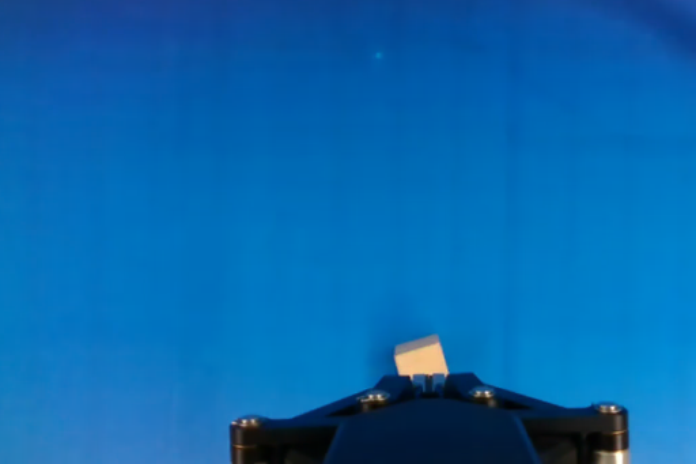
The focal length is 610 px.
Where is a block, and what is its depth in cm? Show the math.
Location: (420, 359)
Opposite edges: (397, 366), (442, 354)
Span in the image = √((442 − 397)² + (366 − 354)²) = 47 px
Actual span ≈ 3.0 cm
Depth = focal length × actual span / span in the image = 610 × 3.0 / 47 = 38.9 cm
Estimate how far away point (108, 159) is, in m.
0.407
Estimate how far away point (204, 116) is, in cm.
40.9
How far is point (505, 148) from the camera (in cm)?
42.2
